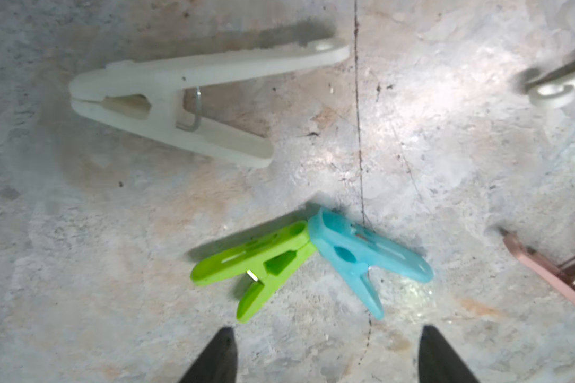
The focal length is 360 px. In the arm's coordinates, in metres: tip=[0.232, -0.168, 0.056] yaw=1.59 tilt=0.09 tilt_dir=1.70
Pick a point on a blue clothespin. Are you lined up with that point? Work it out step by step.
Blue clothespin: pixel (356, 250)
Where the gripper would land: (316, 234)
Error right in the image ≈ 0.015 m
Error up in the image ≈ -0.008 m
Image right, in the arm's axes = (cos(yaw), sin(yaw)) = (cos(1.59), sin(1.59)) = (-0.019, 1.000)
Image up, in the arm's axes = (-sin(yaw), cos(yaw)) = (-1.000, -0.019)
Move = error right × image right + error up × image up = 0.015 × (-0.019, 1.000) + (-0.008) × (-1.000, -0.019) = (0.008, 0.015) m
New position = tip + move = (0.232, -0.168) + (0.008, 0.015) = (0.240, -0.153) m
Distance to move = √(0.008² + 0.015²) = 0.017 m
Lined up (within 0.02 m)? 0.017 < 0.02, so yes
